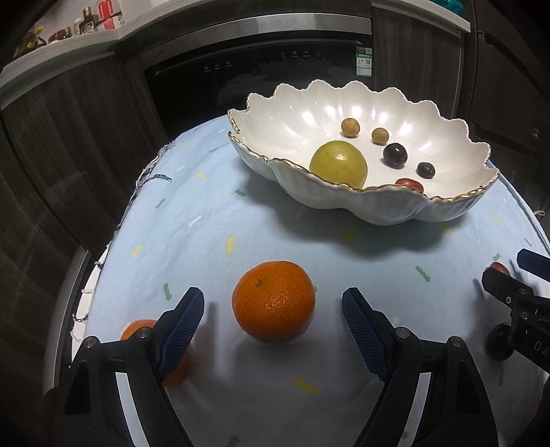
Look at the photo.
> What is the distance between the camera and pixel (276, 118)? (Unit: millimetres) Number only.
235
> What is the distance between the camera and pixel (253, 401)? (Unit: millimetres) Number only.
91
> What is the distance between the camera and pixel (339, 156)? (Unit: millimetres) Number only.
145
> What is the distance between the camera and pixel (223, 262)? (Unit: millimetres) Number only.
154
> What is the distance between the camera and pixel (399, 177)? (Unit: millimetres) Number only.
186
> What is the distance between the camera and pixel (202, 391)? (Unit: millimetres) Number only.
96
